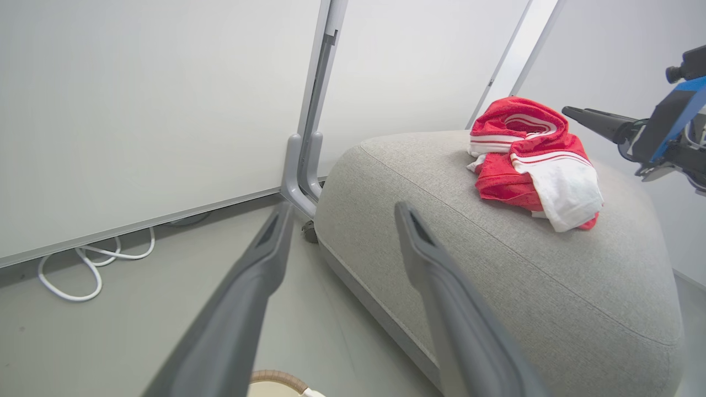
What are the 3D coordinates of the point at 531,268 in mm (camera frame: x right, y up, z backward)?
(215, -95, -319)

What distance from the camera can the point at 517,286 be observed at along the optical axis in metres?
0.32

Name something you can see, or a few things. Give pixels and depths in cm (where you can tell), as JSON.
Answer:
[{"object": "pale wall panel", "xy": [138, 111], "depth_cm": 44.0}, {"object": "white cable", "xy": [98, 280]}]

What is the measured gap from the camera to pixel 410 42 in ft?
2.69

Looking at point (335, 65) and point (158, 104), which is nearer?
point (158, 104)

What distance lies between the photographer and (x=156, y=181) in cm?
52.2

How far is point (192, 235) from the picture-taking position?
64.7cm

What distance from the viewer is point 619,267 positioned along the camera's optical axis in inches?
12.71

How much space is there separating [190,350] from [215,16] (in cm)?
55.0

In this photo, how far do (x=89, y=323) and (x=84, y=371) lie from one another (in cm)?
8.4

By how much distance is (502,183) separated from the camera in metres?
0.37

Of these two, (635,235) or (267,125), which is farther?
(267,125)

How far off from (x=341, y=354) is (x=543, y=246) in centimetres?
39.7

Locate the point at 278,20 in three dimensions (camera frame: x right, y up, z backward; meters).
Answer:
(-0.148, 0.336, -0.524)

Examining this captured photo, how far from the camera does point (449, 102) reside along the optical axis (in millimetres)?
1206

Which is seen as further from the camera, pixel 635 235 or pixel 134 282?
pixel 134 282

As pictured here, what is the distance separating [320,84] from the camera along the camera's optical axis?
2.255 feet

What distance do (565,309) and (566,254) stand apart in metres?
0.07
